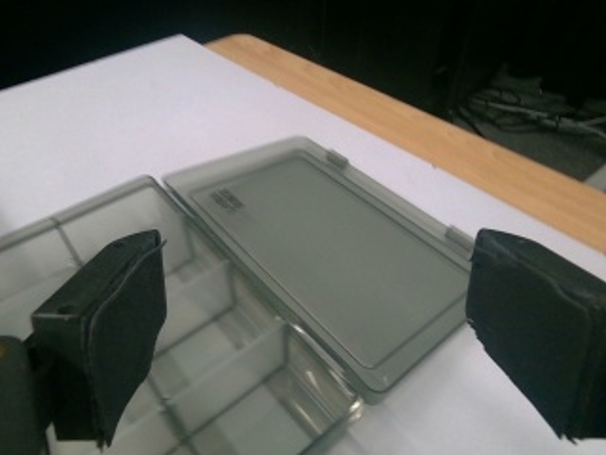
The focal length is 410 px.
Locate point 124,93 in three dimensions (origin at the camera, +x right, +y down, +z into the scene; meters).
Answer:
(-0.193, -0.144, 0.433)

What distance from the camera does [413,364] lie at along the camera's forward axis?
0.225 meters

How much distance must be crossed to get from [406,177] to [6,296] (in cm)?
29.5

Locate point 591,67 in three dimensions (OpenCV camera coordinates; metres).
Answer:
(1.092, -0.607, 1.614)

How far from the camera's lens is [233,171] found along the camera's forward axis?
32.0 cm

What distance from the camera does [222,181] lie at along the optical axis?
311 mm

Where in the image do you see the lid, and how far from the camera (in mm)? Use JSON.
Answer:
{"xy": [324, 236], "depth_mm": 291}

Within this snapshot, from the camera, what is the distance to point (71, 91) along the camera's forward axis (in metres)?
0.433

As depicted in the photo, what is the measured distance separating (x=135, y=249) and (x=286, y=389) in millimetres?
154

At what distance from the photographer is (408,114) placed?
0.445m

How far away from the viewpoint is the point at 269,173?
1.092ft

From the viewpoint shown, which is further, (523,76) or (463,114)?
(523,76)

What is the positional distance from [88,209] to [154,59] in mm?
314

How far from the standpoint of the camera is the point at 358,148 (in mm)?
367

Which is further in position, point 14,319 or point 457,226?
point 457,226

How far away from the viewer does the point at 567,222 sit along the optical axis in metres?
0.331

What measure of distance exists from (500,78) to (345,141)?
1.823 meters

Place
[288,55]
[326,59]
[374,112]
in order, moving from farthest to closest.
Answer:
[326,59] → [288,55] → [374,112]
